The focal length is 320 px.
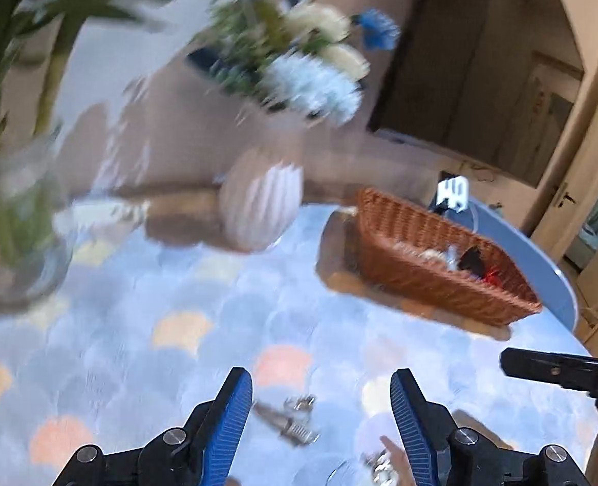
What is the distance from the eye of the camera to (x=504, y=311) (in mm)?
346

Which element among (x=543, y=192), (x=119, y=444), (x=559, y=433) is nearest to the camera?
(x=119, y=444)

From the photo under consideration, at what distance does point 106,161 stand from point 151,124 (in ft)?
0.23

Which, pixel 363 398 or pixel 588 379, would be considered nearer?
pixel 588 379

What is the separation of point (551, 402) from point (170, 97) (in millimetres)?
614

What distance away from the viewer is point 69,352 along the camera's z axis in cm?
20.0

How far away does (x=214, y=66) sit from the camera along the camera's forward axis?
0.844 feet

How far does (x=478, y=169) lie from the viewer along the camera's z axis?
32.39 inches

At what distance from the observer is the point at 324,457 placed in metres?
0.19

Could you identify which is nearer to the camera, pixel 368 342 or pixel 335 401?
pixel 335 401

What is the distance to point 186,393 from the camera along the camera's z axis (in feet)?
0.68

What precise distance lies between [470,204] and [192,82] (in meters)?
0.60

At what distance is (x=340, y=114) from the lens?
0.30m

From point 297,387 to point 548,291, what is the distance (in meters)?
0.57

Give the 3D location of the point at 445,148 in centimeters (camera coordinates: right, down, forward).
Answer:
(25.1, -17.5, 49.6)

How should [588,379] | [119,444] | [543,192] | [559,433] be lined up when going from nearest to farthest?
[588,379]
[119,444]
[559,433]
[543,192]

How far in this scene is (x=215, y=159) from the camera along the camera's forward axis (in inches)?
16.55

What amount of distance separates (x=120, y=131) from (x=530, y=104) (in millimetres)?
831

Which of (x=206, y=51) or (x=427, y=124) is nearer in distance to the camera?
(x=206, y=51)

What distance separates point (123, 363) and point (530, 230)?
6.521 ft

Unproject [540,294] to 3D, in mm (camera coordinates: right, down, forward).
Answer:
(498, 87, 508)

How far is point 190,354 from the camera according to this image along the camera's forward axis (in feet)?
0.78

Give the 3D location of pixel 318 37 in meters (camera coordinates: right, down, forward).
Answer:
(0.015, -0.213, 0.274)
